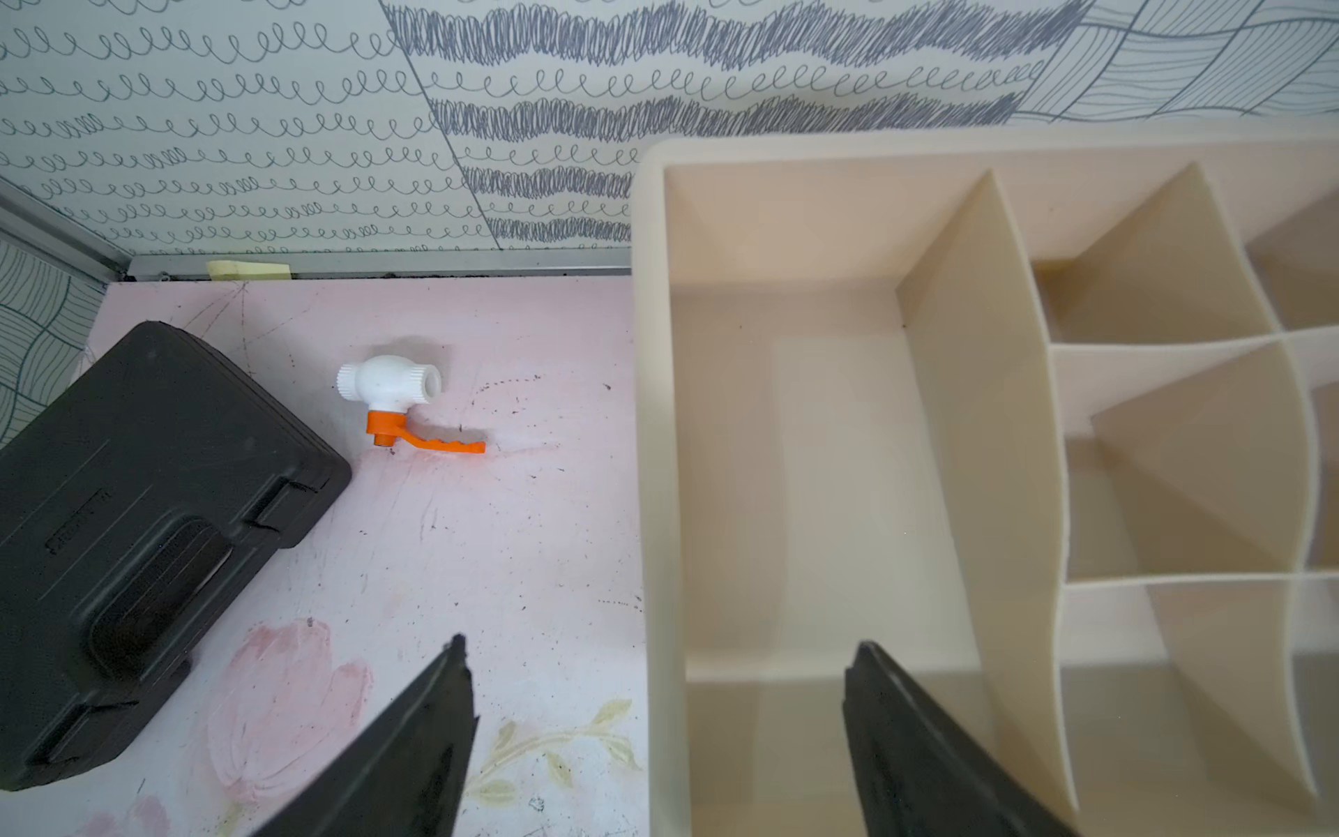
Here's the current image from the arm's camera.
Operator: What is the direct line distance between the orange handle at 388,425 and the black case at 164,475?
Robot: 135 mm
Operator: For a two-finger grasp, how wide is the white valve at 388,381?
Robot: 42 mm
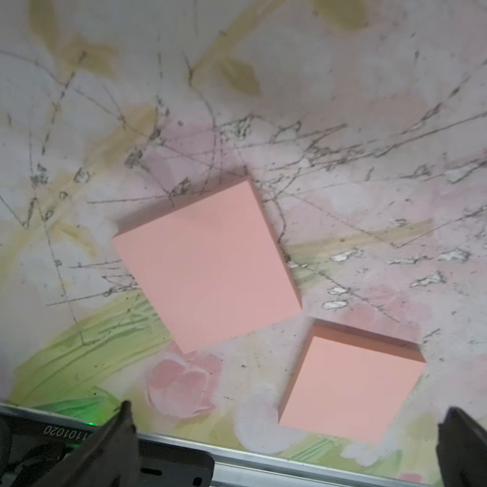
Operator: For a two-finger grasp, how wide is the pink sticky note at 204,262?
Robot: 77 mm
